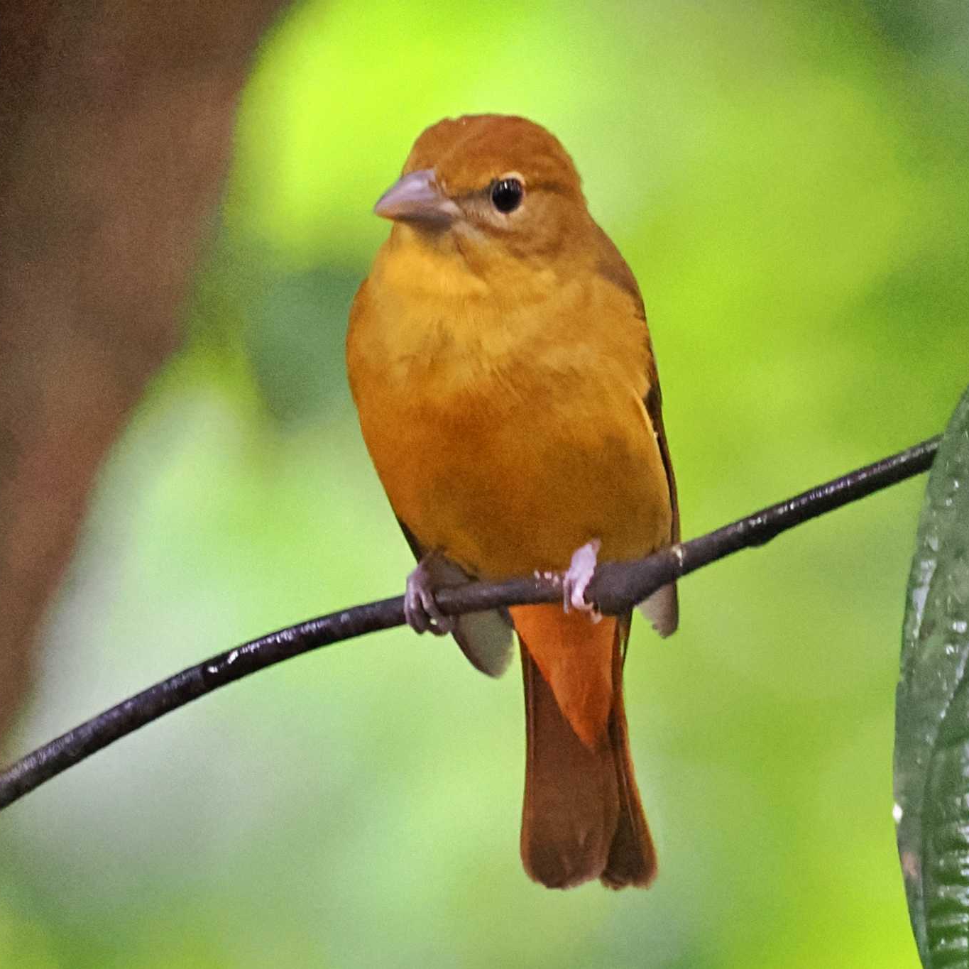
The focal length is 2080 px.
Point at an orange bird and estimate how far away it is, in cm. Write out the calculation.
Position in the image: (522, 452)
Endpoints: (463, 121), (603, 882)
Size in the image = √((603 - 463)² + (882 - 121)²) = 774 px
Actual size ≈ 15.8 cm
Depth = focal length × actual size / size in the image = 2080 × 15.8 / 774 = 42.5 cm
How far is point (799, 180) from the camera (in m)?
0.463
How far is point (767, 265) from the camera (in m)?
0.464
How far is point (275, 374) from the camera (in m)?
0.471
